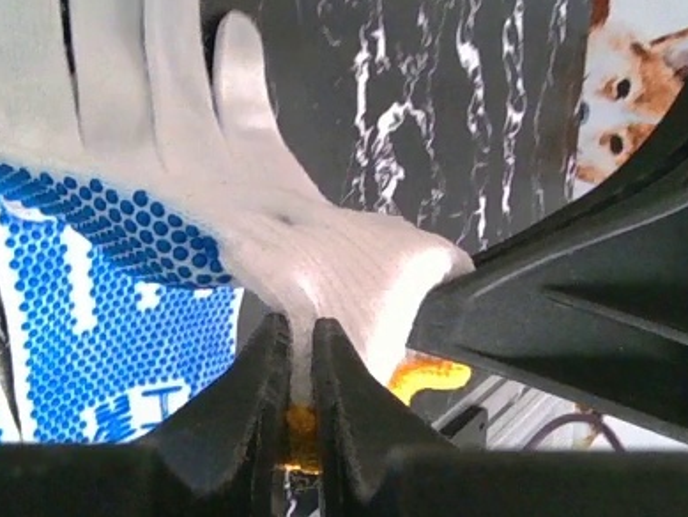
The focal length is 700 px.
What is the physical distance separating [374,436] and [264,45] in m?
0.227

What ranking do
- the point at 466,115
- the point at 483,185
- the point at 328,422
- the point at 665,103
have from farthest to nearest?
the point at 665,103, the point at 483,185, the point at 466,115, the point at 328,422

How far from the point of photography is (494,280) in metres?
0.174

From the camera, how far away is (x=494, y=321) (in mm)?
176

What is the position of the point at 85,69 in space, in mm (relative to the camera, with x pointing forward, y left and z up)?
(213, 82, 60)

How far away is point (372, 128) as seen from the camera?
1.146 feet

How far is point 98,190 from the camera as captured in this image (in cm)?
18.4

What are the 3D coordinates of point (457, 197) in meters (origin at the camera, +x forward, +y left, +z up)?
(0.431, -0.069, 0.038)

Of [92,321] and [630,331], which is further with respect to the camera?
[92,321]

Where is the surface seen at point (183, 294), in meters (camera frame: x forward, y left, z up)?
(0.270, 0.063, -0.014)

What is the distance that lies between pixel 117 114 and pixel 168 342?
0.305ft

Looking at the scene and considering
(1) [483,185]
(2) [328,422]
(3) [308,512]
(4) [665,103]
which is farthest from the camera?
(4) [665,103]

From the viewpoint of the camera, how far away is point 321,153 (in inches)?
12.68

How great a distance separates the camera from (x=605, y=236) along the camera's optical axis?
173mm

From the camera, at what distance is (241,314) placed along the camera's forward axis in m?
0.305

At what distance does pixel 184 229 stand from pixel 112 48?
84mm

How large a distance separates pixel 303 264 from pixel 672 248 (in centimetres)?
9.4

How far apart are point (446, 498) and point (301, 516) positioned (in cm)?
37.2

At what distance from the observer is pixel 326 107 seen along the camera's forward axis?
1.044ft

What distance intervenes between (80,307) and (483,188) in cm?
29.3

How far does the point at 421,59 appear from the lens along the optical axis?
14.46 inches

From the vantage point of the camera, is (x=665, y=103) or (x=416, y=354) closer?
(x=416, y=354)

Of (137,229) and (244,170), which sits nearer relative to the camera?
(137,229)
